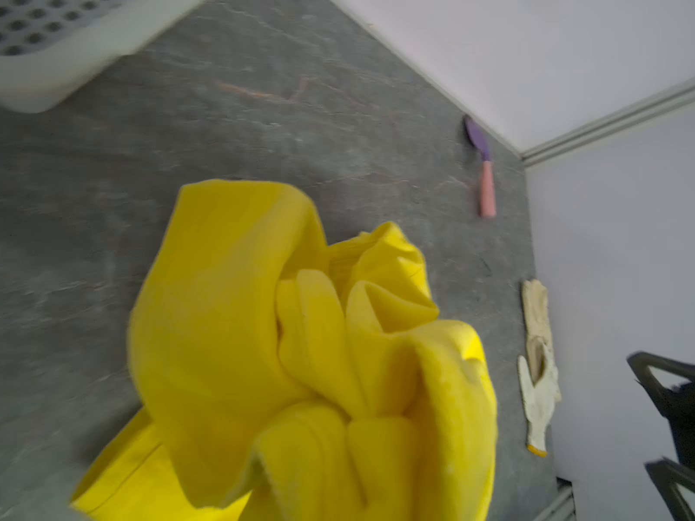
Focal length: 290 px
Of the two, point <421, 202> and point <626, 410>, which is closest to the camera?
Point <421, 202>
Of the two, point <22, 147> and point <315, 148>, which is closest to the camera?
Point <22, 147>
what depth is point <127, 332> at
~22.3 cm
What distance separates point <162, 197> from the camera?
~24.9 cm
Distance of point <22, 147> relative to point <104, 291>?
~9.9 cm
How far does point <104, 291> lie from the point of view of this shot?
~22.0 cm
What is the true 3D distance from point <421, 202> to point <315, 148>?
~18.6 cm
